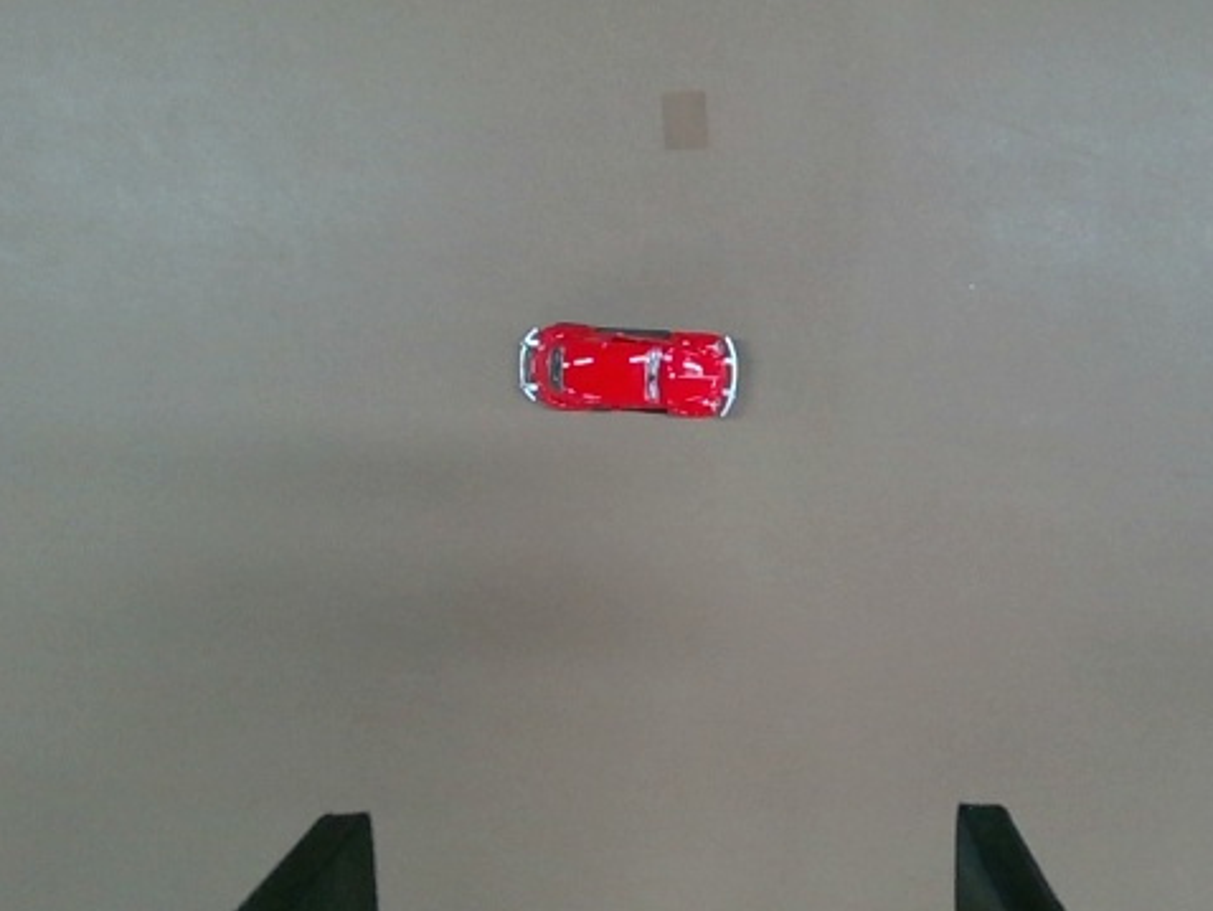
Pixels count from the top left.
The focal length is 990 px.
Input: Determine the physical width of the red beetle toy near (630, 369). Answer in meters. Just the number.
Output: 0.042
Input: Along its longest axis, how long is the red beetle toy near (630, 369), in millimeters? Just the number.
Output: 118
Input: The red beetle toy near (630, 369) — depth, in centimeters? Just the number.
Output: 51.7
